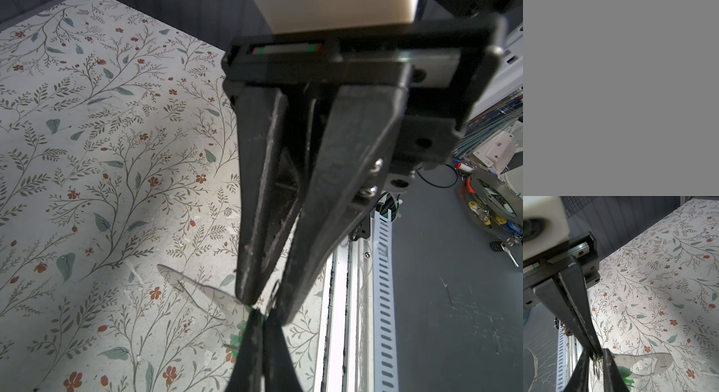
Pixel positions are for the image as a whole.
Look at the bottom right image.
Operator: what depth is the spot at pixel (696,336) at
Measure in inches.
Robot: Around 11.8 in.
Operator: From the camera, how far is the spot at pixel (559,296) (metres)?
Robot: The depth is 0.084 m.
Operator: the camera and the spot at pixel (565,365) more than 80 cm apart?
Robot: No
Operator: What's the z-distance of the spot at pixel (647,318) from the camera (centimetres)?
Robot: I'd estimate 35.7 cm.
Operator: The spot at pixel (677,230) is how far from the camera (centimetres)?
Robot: The camera is 53.2 cm from the spot at pixel (677,230).
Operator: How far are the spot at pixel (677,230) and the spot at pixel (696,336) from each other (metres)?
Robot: Roughly 0.422 m in a straight line.
